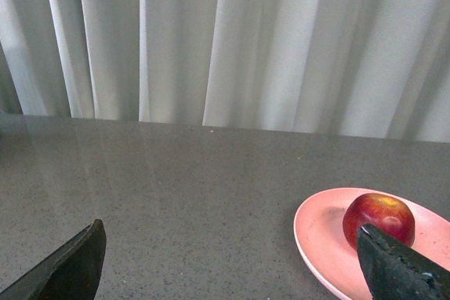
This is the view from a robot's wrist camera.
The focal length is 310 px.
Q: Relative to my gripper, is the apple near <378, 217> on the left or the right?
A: It's right for the apple near <378, 217>.
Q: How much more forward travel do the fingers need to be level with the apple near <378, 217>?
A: Looks like 21.6 centimeters.
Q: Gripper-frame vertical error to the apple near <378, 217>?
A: Go 16.9 centimeters down.
